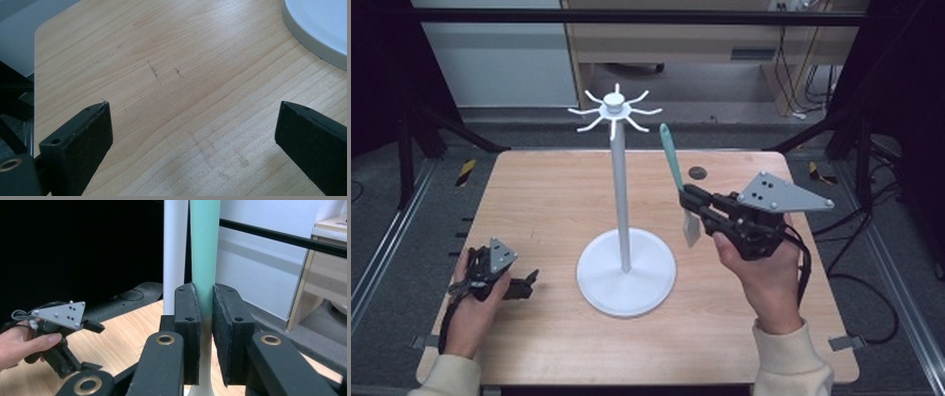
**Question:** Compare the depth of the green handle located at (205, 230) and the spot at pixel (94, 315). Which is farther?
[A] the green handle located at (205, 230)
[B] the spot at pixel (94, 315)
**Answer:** B

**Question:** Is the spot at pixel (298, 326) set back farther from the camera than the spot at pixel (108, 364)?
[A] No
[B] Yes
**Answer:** B

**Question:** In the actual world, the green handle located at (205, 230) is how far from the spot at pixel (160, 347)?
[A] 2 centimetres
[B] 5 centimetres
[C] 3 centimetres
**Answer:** B

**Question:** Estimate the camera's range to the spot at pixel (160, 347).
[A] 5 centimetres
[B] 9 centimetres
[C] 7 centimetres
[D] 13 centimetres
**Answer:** C

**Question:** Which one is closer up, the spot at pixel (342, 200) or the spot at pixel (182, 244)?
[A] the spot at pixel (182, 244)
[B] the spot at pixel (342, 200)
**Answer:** A

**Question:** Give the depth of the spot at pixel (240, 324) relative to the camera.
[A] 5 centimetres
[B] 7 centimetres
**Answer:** B

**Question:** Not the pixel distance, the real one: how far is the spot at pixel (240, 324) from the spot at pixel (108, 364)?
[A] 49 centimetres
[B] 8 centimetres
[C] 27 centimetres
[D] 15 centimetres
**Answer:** A

